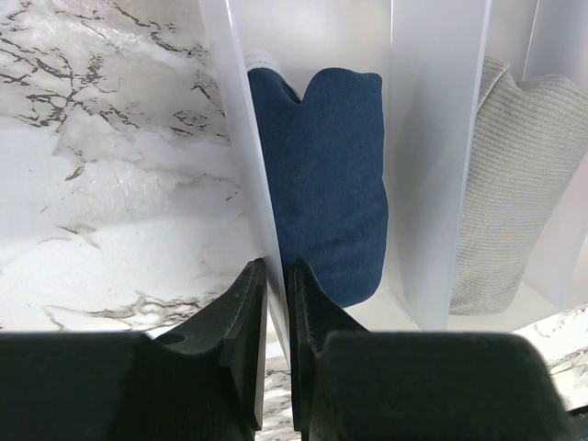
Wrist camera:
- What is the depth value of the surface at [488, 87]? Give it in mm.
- 165 mm
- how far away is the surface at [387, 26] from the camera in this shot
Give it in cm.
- 15.8 cm
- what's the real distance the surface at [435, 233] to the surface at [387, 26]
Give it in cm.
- 10.0 cm
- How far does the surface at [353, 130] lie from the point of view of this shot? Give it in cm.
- 13.7 cm
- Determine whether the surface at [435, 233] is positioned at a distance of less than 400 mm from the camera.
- Yep
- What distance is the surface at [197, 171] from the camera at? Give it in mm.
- 167 mm
